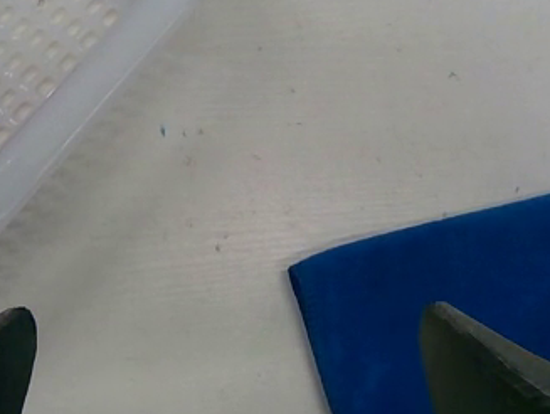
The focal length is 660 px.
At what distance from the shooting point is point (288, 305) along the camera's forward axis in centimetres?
31.6

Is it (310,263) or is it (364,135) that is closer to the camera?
(310,263)

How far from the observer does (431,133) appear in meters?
0.35

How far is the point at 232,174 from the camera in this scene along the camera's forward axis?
0.32 m

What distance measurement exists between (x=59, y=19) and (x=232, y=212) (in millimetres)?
126

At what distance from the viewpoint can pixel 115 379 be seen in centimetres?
29.5

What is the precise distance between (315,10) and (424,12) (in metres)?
0.06

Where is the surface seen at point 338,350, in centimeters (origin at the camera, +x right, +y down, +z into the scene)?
(3.0, 6.7, 30.8)

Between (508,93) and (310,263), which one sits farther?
(508,93)

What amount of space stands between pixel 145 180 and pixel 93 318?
0.07 meters

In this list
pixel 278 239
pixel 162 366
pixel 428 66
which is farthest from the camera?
pixel 428 66

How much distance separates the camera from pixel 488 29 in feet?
1.20

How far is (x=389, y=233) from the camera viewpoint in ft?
1.07

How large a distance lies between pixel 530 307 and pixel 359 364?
9.5 cm

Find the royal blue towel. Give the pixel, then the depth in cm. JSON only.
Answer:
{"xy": [507, 302], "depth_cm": 32.9}

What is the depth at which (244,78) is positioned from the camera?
33.4 centimetres

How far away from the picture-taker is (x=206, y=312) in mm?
308

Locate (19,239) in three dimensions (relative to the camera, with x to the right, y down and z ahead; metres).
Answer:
(-0.118, 0.015, 0.299)
